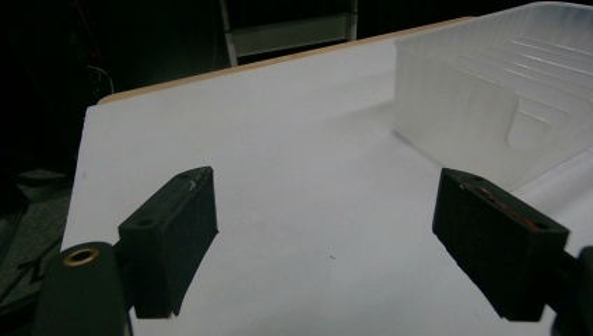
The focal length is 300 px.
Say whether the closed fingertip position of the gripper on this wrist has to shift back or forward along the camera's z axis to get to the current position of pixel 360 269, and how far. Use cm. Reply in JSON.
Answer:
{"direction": "forward", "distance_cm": 8.7}

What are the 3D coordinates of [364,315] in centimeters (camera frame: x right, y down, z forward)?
(4.0, 8.6, 17.6)

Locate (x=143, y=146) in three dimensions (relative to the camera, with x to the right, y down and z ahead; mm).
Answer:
(-162, -22, 321)

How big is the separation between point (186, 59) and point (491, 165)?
1.753 metres

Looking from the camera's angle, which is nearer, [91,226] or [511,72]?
[91,226]

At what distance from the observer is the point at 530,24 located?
0.340 meters

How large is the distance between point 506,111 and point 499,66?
18.9 centimetres

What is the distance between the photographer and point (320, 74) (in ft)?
1.447

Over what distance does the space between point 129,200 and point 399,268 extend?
0.730ft

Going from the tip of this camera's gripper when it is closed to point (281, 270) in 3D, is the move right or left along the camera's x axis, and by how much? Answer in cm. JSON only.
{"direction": "left", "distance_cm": 2.0}

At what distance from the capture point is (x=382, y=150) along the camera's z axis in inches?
11.65

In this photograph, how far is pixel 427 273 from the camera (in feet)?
0.637

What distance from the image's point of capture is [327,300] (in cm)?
18.4

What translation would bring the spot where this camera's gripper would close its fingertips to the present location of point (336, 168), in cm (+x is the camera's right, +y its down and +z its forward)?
(2.7, -0.6, 16.6)

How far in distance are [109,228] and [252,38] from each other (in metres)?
1.624

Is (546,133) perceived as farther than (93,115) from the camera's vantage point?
No

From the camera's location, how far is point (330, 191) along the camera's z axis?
25.6 centimetres

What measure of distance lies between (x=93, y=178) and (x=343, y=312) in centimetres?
25.5

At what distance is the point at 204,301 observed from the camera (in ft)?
0.614

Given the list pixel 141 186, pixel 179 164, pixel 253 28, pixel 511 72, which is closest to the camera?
pixel 141 186

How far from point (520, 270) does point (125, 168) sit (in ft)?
1.028

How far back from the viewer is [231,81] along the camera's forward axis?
438 mm

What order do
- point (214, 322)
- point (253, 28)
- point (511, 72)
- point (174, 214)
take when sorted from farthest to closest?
point (253, 28)
point (511, 72)
point (214, 322)
point (174, 214)

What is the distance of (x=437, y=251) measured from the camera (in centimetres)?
20.6

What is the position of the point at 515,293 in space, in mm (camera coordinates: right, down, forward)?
(48, 27, 66)

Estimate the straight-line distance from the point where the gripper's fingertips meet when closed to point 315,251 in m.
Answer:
0.112

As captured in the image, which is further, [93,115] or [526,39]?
[93,115]
